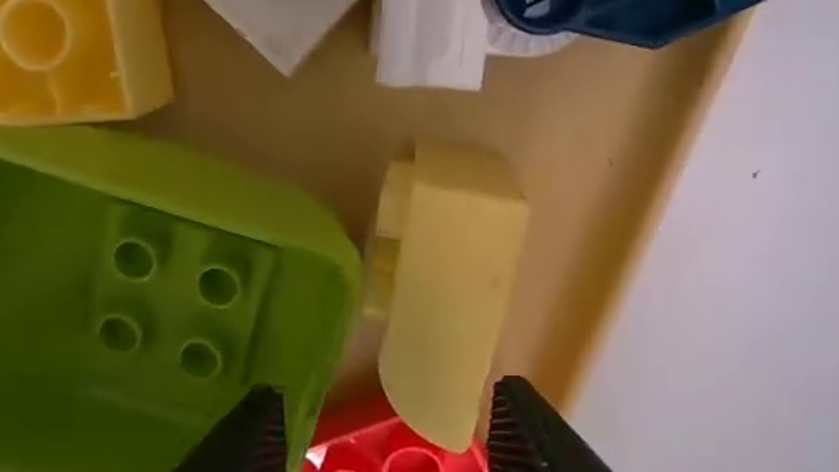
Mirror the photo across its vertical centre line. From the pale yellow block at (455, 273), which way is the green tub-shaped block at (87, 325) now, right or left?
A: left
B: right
B
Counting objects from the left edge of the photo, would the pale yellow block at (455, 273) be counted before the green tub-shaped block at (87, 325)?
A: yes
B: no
B
